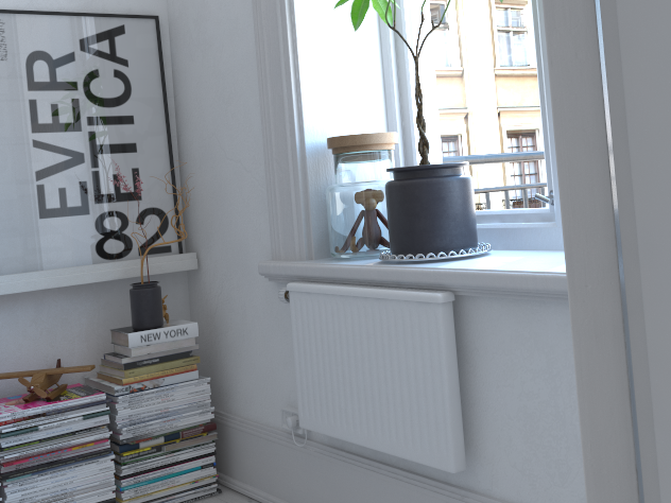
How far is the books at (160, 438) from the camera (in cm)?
297.4
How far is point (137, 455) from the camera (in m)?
2.90
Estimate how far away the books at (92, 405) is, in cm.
281.3
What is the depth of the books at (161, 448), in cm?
297.9
